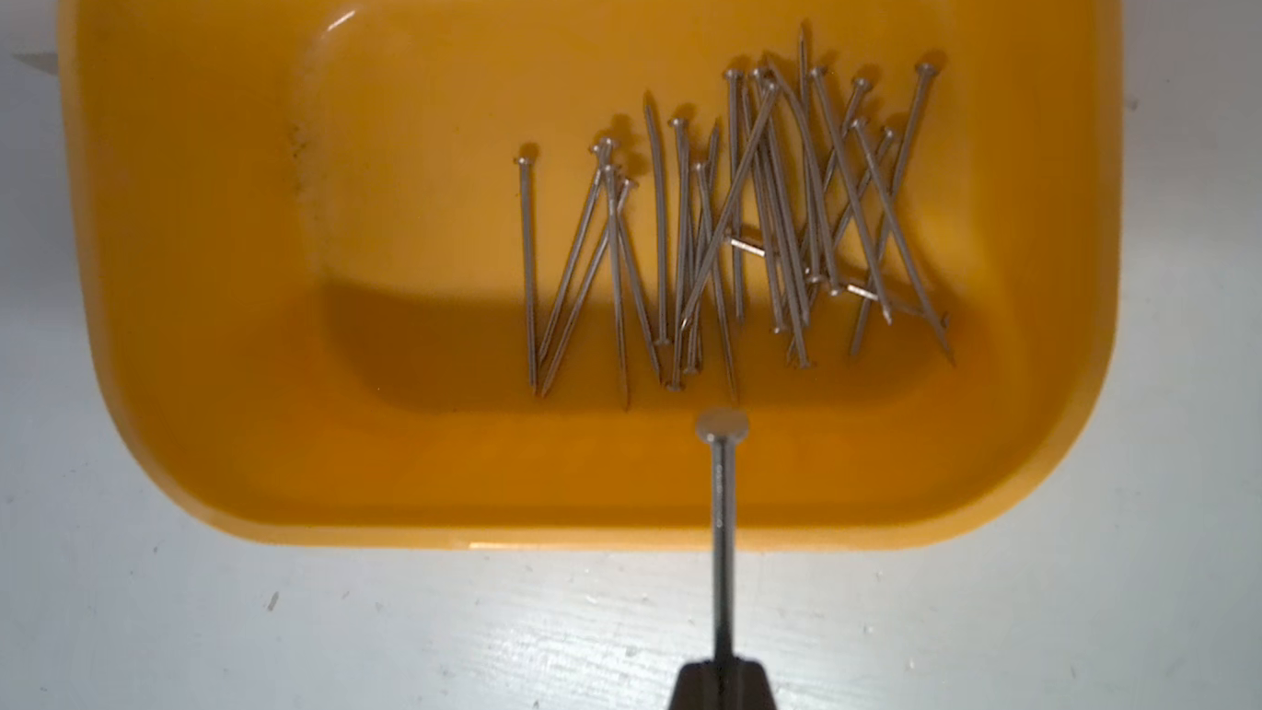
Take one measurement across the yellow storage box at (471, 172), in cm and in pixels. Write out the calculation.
Real span ~ 24.1 cm
Opposite edges: (70, 172), (1120, 172)
Span in the image = 1120 - 70 = 1050 px
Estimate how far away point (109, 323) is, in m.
0.154
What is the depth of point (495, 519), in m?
0.153
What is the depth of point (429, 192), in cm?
20.9
